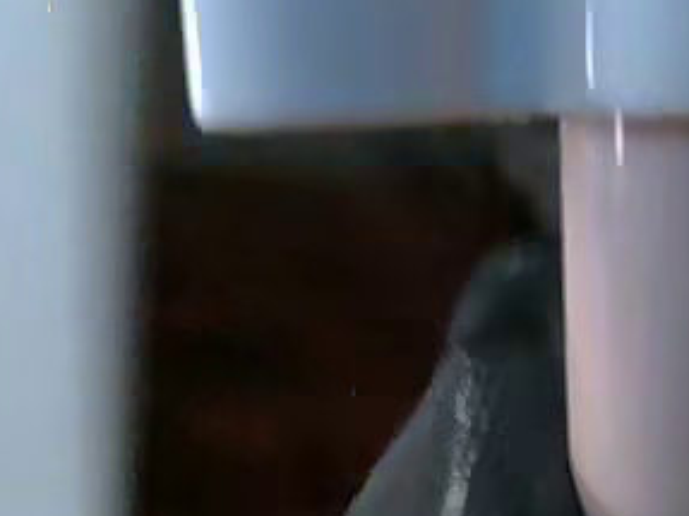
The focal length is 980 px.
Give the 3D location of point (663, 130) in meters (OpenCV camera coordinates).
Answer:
(0.018, -0.007, 0.054)

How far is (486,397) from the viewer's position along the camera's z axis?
6.6cm

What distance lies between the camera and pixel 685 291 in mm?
55

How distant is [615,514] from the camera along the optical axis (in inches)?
2.31

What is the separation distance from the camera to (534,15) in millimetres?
58

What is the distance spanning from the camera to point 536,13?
0.058m

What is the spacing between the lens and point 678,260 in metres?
0.055

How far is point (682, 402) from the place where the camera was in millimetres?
55

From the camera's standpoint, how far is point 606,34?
55 mm

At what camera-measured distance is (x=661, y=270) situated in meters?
0.055
